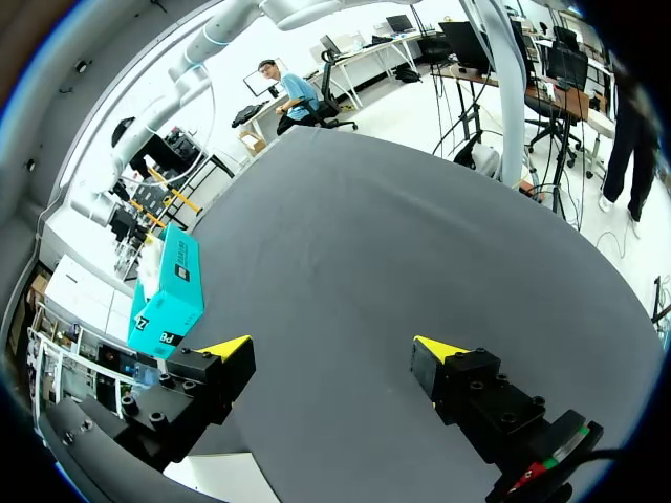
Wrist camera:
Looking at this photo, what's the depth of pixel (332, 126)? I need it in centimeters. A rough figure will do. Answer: 226 cm
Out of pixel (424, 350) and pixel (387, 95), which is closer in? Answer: Pixel (424, 350)
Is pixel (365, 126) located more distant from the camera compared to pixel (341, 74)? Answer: Nope
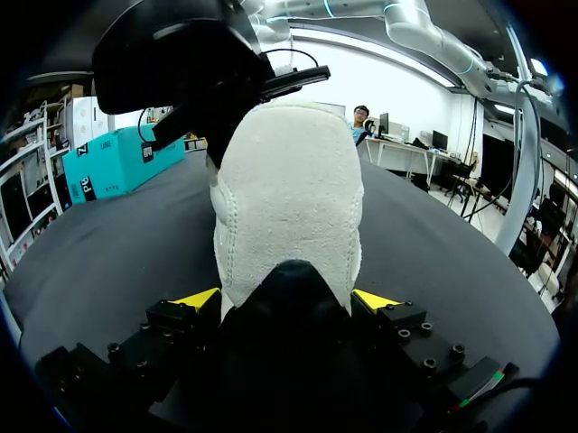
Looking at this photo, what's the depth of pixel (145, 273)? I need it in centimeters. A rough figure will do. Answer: 14 cm
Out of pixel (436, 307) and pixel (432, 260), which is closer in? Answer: Pixel (436, 307)
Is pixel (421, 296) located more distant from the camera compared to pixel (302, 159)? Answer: Yep
